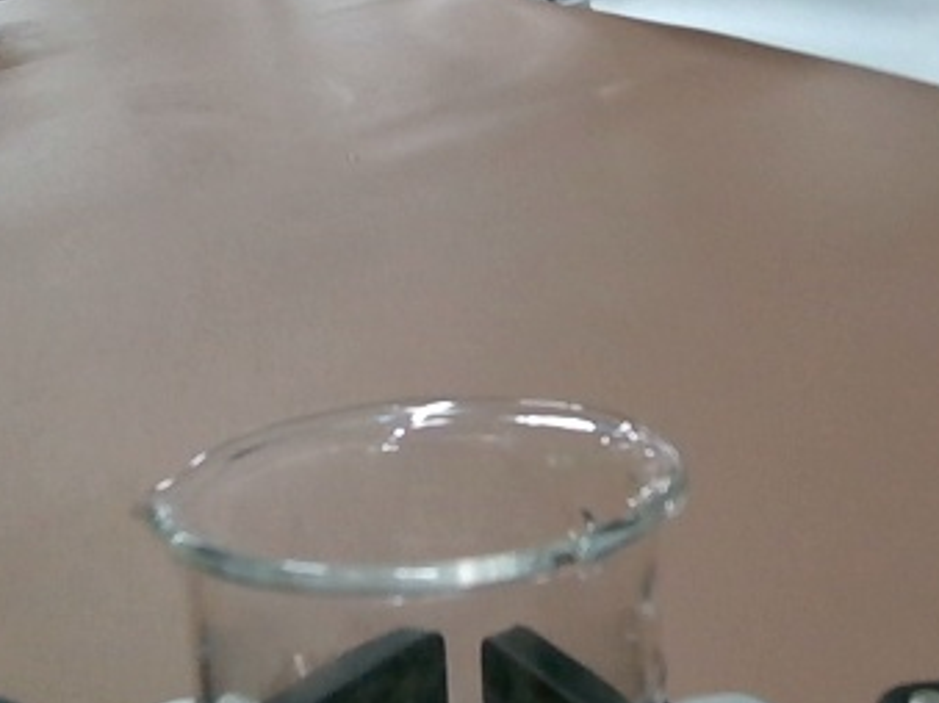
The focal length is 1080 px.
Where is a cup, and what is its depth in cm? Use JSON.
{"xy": [422, 577], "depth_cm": 9.2}
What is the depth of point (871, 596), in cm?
21.9
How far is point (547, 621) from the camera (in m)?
0.096
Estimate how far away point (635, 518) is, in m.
0.101
